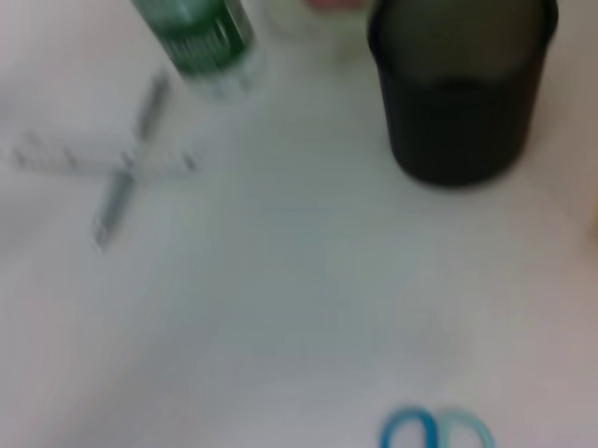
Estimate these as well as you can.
Question: Pixel [330, 21] or the bottle located at [195, 38]: which one is farther away from the camera?
Answer: Pixel [330, 21]

Question: Distance of pixel [459, 407] from the lens? (in inches)
Answer: 11.0 in

Question: Need depth of pixel [20, 113] from the camera. (in inches)
Answer: 17.2 in

Question: For pixel [234, 119] and pixel [447, 388], whose distance to the camera is larger?
Answer: Pixel [234, 119]

Question: Under 28 in from the camera, pixel [460, 214]? Yes or no?
Answer: Yes

Question: distance camera pixel [566, 111]
(in inches)
Answer: 13.1 in

